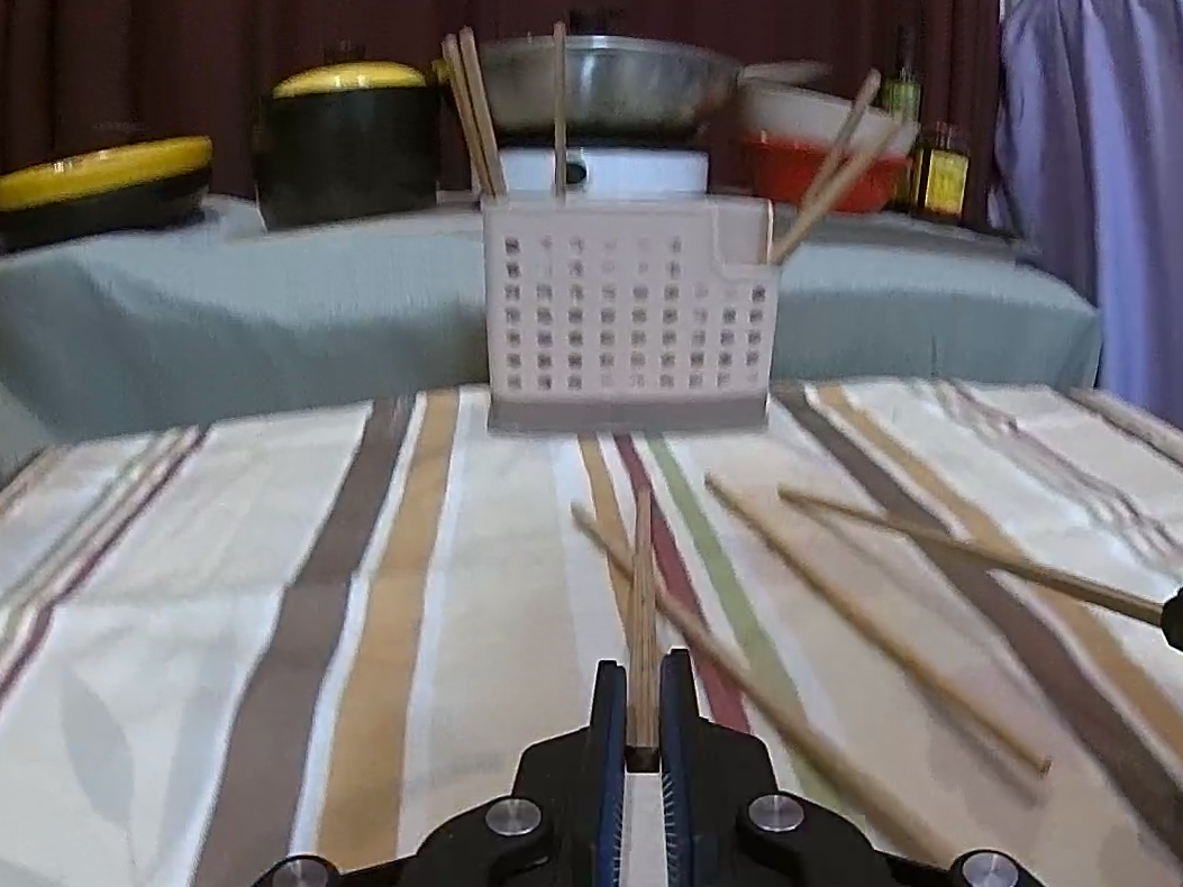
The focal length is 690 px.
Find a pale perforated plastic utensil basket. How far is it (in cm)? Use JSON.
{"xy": [628, 314], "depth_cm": 40.2}
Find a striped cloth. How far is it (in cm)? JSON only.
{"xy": [191, 655], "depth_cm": 22.5}
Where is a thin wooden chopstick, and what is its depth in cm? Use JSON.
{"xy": [734, 502], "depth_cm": 35.6}
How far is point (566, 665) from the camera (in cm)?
24.0
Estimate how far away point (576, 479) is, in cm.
37.4
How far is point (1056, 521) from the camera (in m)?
0.35
